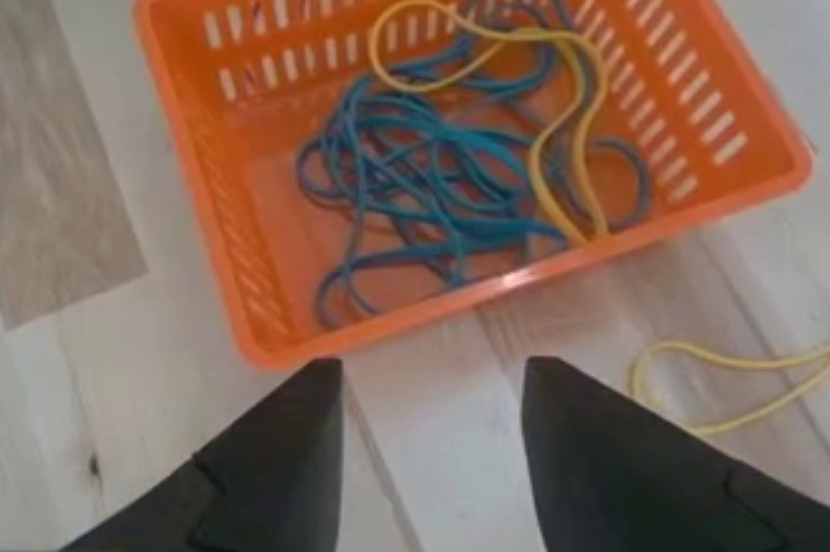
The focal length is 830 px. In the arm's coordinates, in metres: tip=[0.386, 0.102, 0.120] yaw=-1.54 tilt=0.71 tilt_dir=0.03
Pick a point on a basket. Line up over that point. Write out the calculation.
Basket: pixel (255, 26)
Where the gripper would land: (392, 477)
Offset right in the image ≈ -0.042 m
Offset up in the image ≈ 0.127 m
Image right, in the arm's axes = (cos(yaw), sin(yaw)) = (cos(-1.54), sin(-1.54)) = (0.031, -1.000)
Image up, in the arm's axes = (-sin(yaw), cos(yaw)) = (1.000, 0.031)
Move = offset right * image right + offset up * image up = -0.042 * (0.031, -1.000) + 0.127 * (1.000, 0.031) = (0.126, 0.046) m
Target = tip + move = (0.386, 0.102) + (0.126, 0.046) = (0.512, 0.148) m
Distance to move = sqrt(0.126^2 + 0.046^2) = 0.134 m
Lined up before the move (within 0.02 m)? 0.134 >= 0.02, so no
